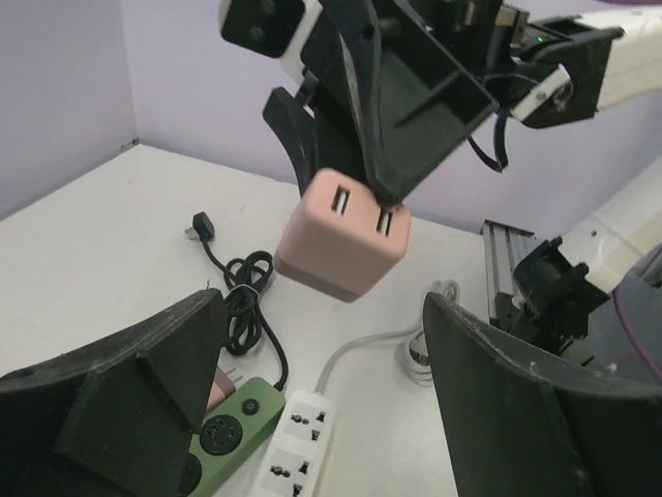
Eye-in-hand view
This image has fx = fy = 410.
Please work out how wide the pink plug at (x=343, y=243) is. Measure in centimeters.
4.2 cm
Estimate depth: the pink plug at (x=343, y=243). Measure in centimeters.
14.4 cm
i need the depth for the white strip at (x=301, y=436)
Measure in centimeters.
36.2 cm
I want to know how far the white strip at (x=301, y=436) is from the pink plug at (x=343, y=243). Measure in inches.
10.9 in
